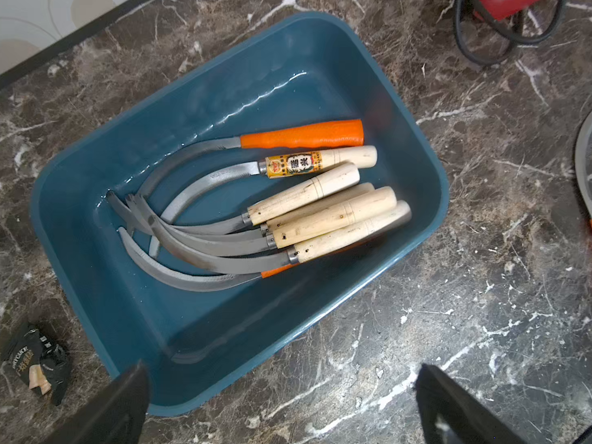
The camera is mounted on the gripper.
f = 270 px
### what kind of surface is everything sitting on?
it's a dark brown and grey marble-patterned surface with pale veins.

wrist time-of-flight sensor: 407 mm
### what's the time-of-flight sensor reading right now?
the time-of-flight sensor reads 407 mm.

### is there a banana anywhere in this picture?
no, there isn't one

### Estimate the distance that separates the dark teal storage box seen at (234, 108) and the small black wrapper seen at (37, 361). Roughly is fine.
13 inches.

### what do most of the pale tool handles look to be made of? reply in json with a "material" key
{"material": "wood"}

